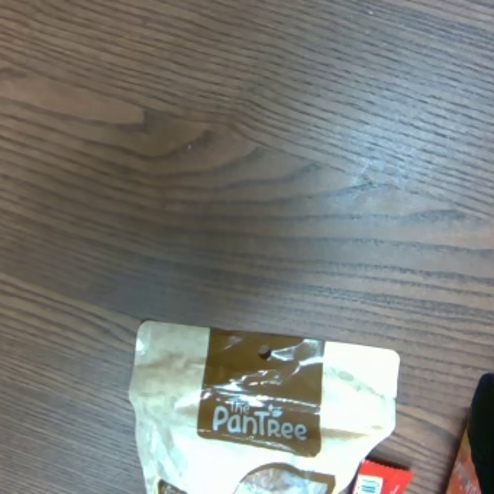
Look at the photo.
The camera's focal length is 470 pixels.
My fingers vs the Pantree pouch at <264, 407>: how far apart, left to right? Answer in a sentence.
Relative to the jaws, the side-to-side position of the Pantree pouch at <264, 407> is 1.2in to the right.
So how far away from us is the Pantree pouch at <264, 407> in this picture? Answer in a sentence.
Looking through the camera, the Pantree pouch at <264, 407> is about 10.7in away.
